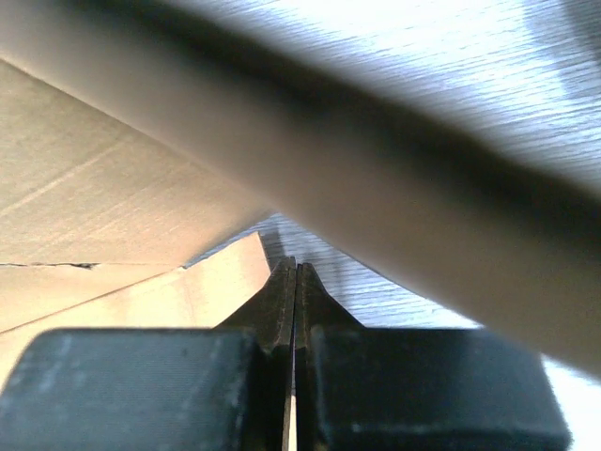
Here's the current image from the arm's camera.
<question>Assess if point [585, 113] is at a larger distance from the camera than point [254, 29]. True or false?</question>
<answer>False.</answer>
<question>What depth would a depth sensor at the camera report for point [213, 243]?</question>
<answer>7.2 inches.</answer>
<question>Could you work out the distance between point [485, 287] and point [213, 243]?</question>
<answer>5.0 inches.</answer>
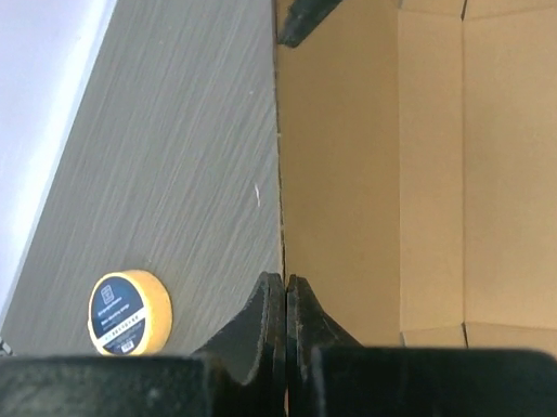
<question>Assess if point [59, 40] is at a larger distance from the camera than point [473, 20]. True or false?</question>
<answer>True.</answer>
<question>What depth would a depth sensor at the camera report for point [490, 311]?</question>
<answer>13.5 inches.</answer>
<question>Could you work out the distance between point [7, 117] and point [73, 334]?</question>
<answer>12.2 inches.</answer>
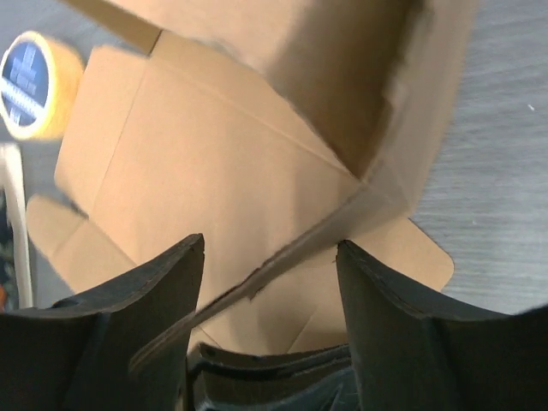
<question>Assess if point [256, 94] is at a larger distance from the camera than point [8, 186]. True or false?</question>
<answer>False.</answer>
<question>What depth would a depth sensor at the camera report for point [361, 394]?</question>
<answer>4.3 inches.</answer>
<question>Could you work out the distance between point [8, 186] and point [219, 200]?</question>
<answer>12.6 inches.</answer>
